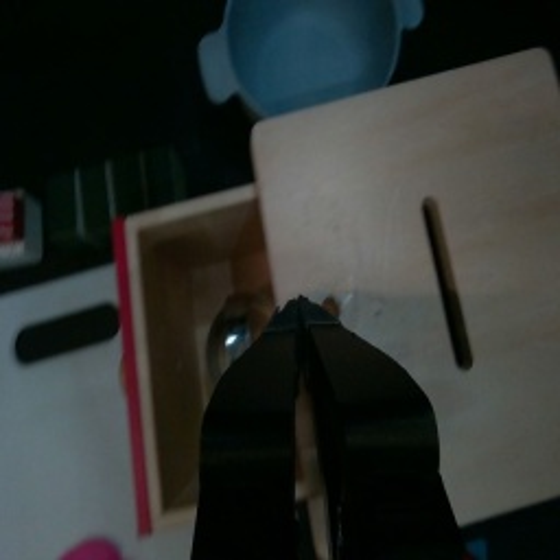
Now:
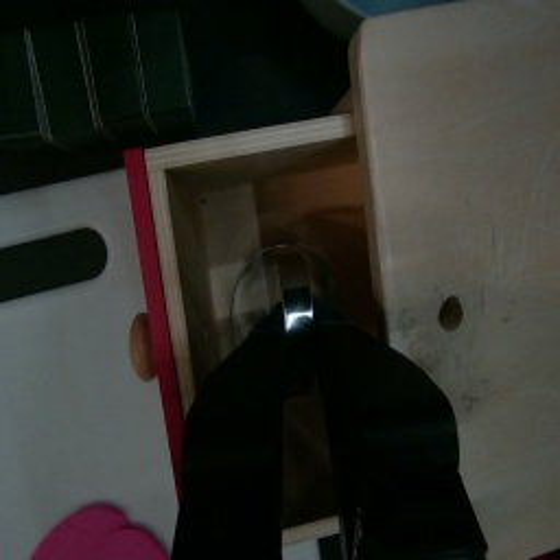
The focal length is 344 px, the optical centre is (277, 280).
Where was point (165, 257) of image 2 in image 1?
[130, 285]
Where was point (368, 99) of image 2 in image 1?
[260, 169]
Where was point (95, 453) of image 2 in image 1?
[99, 489]
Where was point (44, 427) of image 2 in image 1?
[63, 464]
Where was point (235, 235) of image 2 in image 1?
[215, 300]
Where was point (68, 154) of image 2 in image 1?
[99, 249]
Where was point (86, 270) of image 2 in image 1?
[105, 334]
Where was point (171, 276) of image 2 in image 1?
[133, 298]
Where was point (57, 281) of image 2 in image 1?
[85, 343]
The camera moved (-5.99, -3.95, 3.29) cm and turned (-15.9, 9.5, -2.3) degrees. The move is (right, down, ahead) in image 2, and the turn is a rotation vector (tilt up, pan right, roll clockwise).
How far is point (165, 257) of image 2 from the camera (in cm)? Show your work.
In image 1: (130, 285)
Lens distortion: small
With the camera's turn undone = (130, 285) rotated by (15.9, -9.5, 2.3) degrees = (51, 175)
Disparity in x = 51 - 165 = -114 px
Pixels from centre = 51 - 277 = -226 px
Depth = (focal length * move right - pixels from centre * move ahead) / disparity = (344 * (-5.99) - (-226) * 3.29) / (-114) = (-2060.56 - (-743.54)) / (-114) = -1317.02 / (-114) = 11.6 cm
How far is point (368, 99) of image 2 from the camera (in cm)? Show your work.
In image 1: (260, 169)
Lens distortion: small, but non-square pixels can throw off triangulation
Depth by eye ~ 10.8 cm
